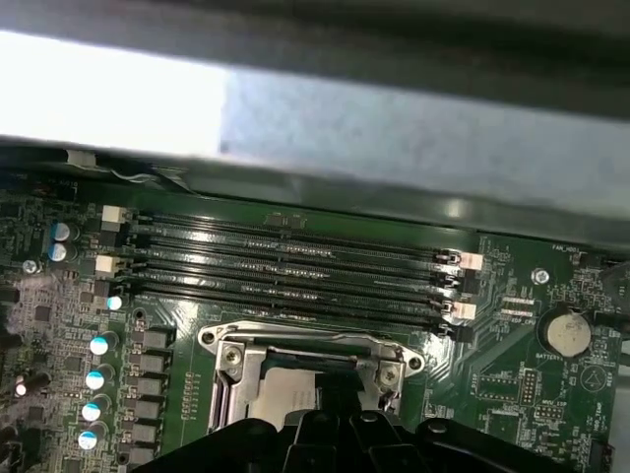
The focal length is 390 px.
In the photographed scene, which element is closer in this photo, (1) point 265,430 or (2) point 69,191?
(1) point 265,430

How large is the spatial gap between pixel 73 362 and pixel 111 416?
1.20 inches

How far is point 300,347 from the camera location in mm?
177

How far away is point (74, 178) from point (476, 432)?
188mm

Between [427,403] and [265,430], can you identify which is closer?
[265,430]

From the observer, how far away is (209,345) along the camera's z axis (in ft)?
0.58

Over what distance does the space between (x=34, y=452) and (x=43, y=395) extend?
0.03 metres

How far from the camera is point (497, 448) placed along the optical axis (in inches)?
3.93

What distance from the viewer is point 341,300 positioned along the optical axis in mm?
178

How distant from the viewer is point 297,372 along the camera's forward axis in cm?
17.2

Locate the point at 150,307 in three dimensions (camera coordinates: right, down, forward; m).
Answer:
(-0.076, 0.030, 0.178)

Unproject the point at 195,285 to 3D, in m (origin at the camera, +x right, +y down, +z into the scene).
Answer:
(-0.054, 0.020, 0.177)

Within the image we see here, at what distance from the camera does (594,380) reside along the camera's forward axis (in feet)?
0.60

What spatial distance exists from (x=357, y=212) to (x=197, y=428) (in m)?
0.12

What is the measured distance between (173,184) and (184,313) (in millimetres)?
59

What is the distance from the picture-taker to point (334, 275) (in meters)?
0.18

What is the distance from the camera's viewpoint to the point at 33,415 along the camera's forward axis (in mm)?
176

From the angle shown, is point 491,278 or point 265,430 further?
point 491,278

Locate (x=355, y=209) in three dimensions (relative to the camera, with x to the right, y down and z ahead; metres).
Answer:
(0.018, -0.014, 0.176)

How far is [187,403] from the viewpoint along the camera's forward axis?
17.8 cm

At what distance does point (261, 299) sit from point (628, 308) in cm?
17.1
